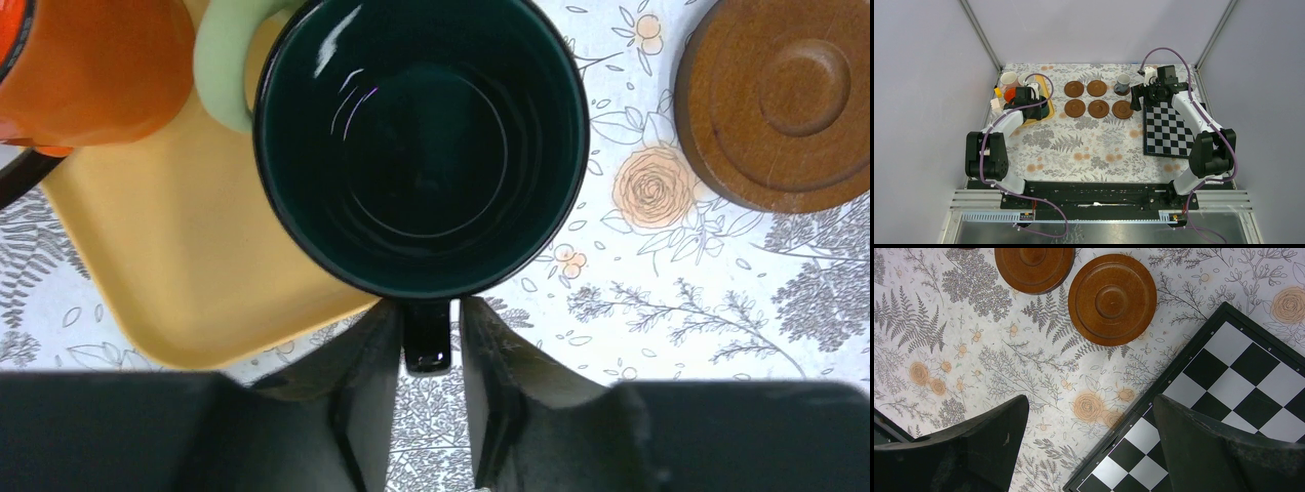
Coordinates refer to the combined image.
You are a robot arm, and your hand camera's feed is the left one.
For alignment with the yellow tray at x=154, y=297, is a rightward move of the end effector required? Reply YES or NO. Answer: NO
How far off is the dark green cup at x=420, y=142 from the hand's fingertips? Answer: 0.054 meters
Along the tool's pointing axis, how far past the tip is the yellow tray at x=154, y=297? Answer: 0.035 meters
